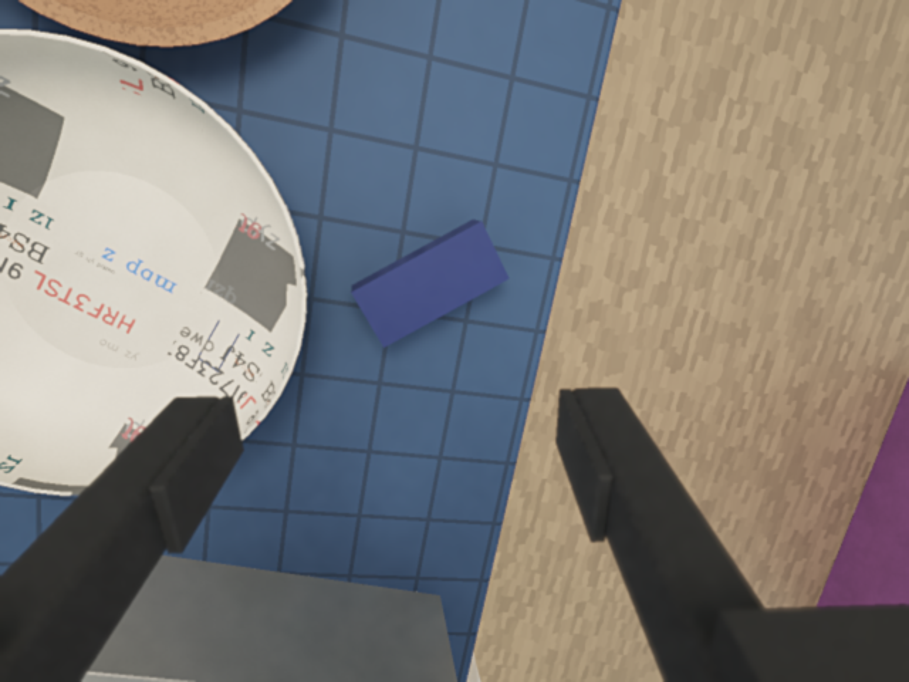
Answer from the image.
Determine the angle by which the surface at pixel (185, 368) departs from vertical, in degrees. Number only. 68
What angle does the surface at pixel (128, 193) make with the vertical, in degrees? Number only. 90
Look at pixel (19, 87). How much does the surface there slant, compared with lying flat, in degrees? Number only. 38
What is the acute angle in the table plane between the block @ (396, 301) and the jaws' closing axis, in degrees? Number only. 26
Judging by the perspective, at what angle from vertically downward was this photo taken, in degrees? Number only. 18
